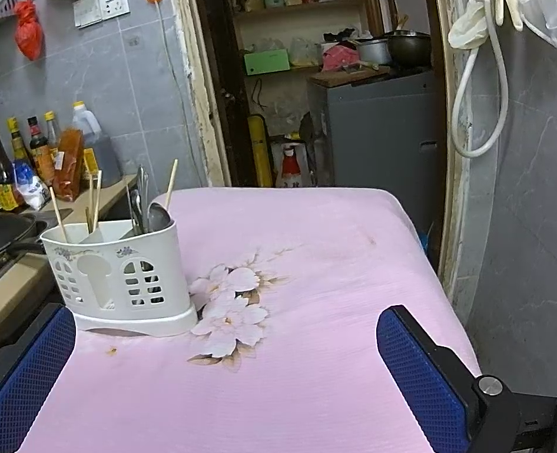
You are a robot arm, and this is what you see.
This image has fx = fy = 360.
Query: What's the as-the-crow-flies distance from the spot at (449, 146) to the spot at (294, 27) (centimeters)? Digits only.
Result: 143.6
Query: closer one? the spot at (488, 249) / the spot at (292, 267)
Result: spot at (292, 267)
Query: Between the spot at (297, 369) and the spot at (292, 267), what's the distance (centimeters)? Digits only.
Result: 18.0
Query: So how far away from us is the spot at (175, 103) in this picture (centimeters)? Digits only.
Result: 91.4
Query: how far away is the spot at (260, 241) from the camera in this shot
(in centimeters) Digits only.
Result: 57.1
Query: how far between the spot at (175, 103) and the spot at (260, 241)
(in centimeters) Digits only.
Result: 55.3
